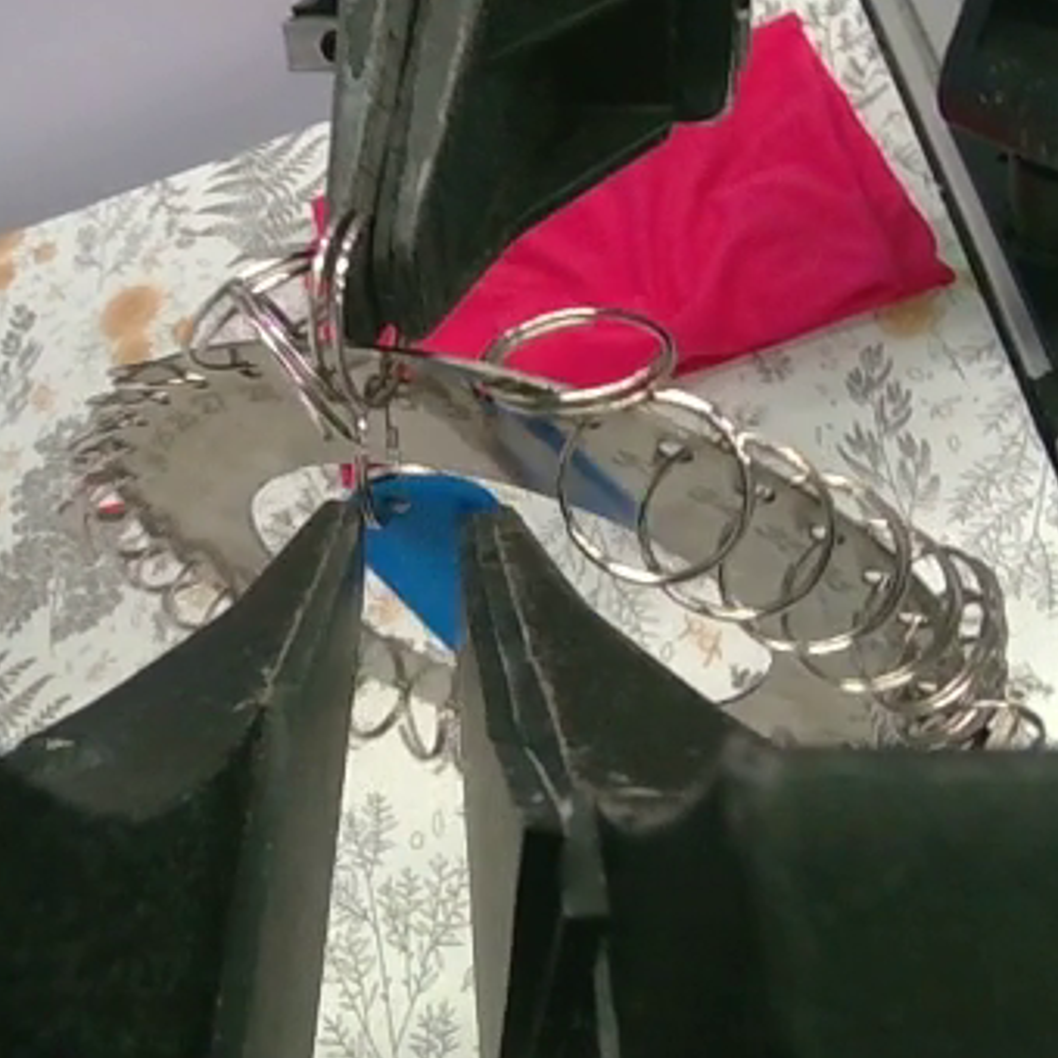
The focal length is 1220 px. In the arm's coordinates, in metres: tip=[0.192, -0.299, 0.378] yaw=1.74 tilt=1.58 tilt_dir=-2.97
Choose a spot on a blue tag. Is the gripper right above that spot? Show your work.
Blue tag: pixel (418, 505)
Where the gripper would land: (400, 531)
Error right in the image ≈ 0.002 m
Error up in the image ≈ 0.003 m
Image right, in the arm's axes = (cos(yaw), sin(yaw)) = (cos(1.74), sin(1.74)) = (-0.168, 0.986)
Image up, in the arm's axes = (-sin(yaw), cos(yaw)) = (-0.986, -0.168)
Move = error right × image right + error up × image up = 0.002 × (-0.168, 0.986) + 0.003 × (-0.986, -0.168) = (-0.003, 0.001) m
Target = tip + move = (0.192, -0.299) + (-0.003, 0.001) = (0.189, -0.298) m
Distance to move = √((-0.003)² + 0.001²) = 0.003 m
Lined up (within 0.02 m)? 0.003 < 0.02, so yes
